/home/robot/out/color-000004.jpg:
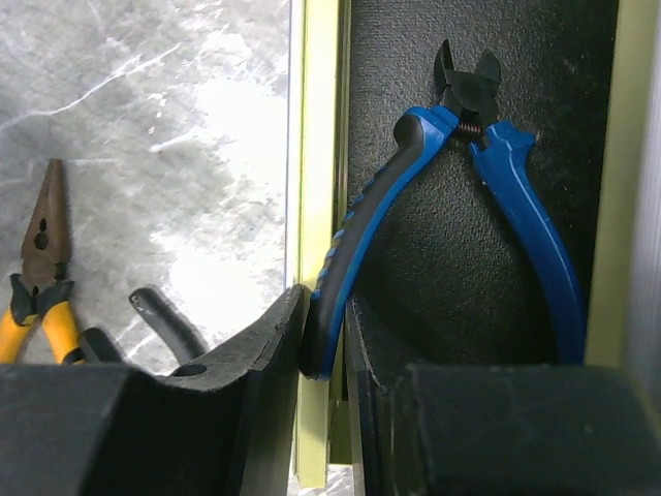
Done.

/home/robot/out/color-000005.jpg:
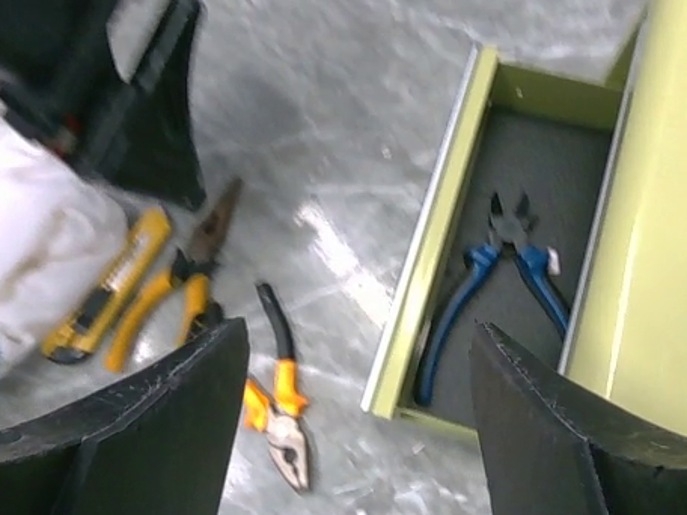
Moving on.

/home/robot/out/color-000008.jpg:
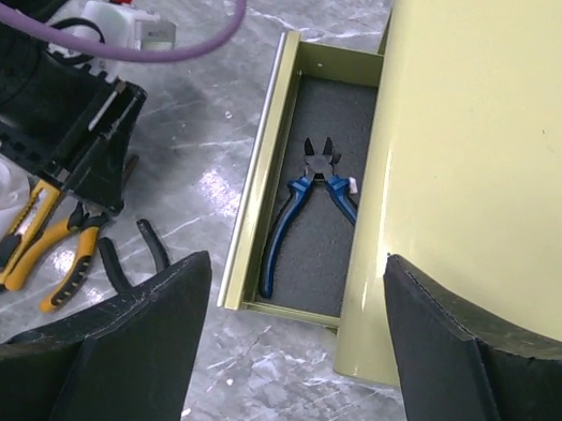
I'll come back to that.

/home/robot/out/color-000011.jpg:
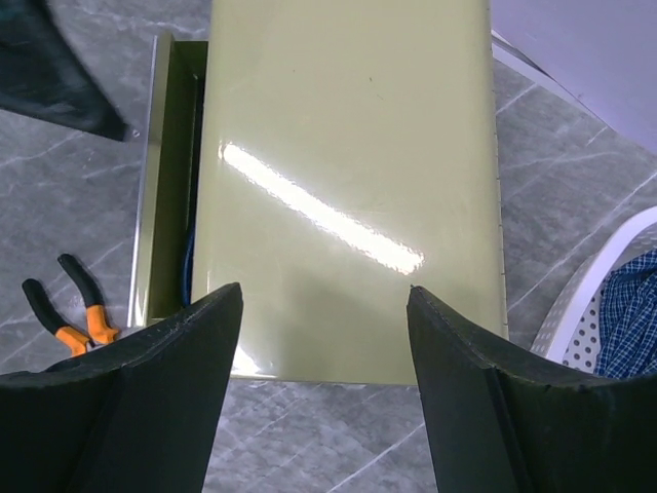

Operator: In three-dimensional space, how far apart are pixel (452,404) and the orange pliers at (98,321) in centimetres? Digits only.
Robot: 35.7
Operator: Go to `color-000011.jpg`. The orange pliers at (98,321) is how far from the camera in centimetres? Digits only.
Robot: 35.6
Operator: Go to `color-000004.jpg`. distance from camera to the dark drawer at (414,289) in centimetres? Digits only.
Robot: 19.9
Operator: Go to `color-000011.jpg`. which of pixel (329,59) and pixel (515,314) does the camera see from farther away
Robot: pixel (515,314)
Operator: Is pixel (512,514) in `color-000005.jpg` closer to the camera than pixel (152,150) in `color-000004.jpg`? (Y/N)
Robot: Y
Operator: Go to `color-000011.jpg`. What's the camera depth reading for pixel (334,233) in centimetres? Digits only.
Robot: 18.7
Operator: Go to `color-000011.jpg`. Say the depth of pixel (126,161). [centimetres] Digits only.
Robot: 39.4
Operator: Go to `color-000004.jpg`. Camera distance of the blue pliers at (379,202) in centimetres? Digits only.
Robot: 13.5
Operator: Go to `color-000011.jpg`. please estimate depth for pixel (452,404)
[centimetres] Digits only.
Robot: 9.1
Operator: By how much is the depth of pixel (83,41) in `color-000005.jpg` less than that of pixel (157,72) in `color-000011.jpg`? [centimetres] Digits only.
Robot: 4.4
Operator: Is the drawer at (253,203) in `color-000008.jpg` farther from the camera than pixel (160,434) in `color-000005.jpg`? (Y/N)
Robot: Y
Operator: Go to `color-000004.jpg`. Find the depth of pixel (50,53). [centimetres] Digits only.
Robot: 21.9
